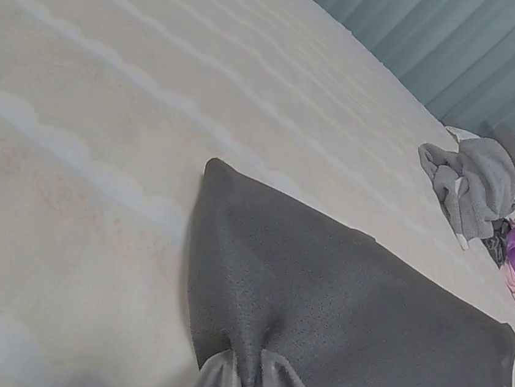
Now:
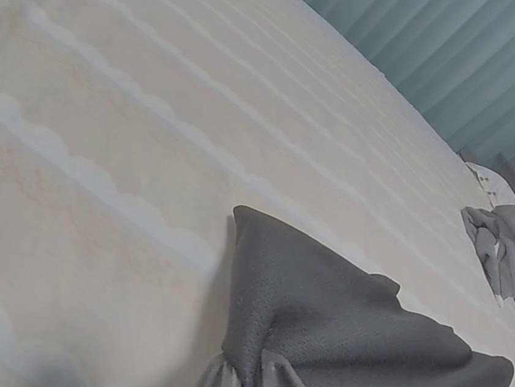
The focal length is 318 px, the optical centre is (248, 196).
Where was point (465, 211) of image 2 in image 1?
[423, 148]
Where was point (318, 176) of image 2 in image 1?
[164, 38]
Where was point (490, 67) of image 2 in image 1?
[468, 29]
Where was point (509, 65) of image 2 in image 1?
[489, 27]
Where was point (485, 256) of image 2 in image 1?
[444, 190]
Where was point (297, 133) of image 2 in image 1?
[156, 7]
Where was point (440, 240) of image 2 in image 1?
[370, 154]
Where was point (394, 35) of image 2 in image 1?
out of view
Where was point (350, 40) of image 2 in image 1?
[320, 4]
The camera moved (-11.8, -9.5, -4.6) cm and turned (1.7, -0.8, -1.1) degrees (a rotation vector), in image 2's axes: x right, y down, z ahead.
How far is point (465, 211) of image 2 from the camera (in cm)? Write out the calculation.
Match in image 1: (423, 148)
Lens distortion: too large to triangulate
Estimated depth ≈ 57.1 cm
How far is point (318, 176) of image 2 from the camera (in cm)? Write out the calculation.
Match in image 1: (164, 38)
Lens distortion: too large to triangulate
Estimated depth ≈ 26.9 cm
